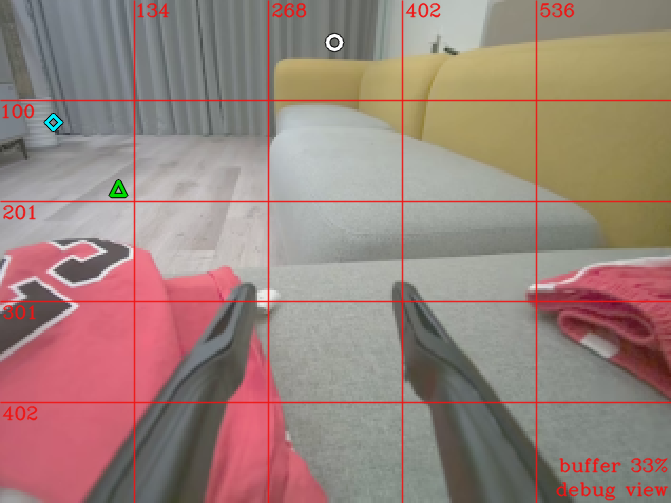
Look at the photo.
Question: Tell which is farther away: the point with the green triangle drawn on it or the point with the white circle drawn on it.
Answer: the point with the white circle drawn on it

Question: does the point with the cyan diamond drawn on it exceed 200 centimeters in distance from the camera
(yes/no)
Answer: yes

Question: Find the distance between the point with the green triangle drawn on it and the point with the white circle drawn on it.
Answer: 243.9 centimeters

